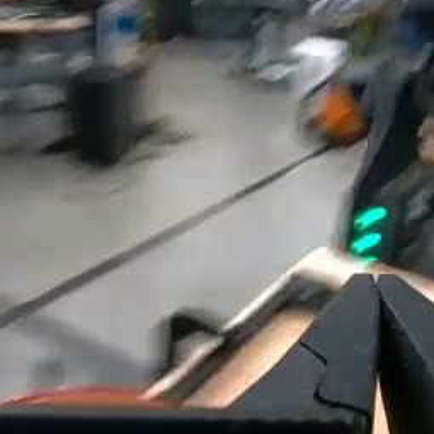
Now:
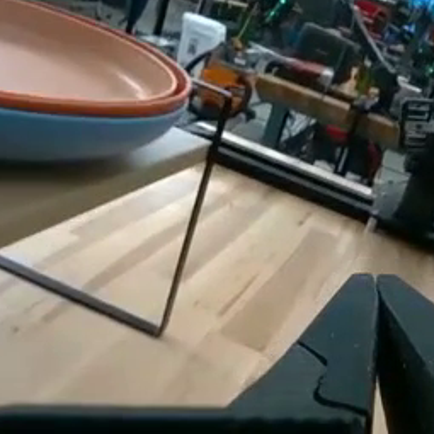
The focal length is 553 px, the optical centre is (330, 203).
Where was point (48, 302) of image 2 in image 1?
out of view
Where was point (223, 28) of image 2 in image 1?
[342, 47]
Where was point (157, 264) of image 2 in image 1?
out of view
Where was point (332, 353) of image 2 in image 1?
on the gripper
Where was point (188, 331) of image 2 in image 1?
out of view
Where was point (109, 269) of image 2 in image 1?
out of view
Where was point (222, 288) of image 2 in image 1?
out of view
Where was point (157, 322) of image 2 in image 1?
out of view
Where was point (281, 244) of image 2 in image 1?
out of view
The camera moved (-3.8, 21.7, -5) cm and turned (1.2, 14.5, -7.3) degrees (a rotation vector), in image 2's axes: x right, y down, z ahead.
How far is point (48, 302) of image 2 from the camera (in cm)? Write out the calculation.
Same point in image 1: out of view, so can't triangulate
Depth by eye ≈ 38.8 cm
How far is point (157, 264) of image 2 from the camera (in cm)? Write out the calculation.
Same point in image 1: out of view, so can't triangulate
Depth by eye ≈ 48.8 cm
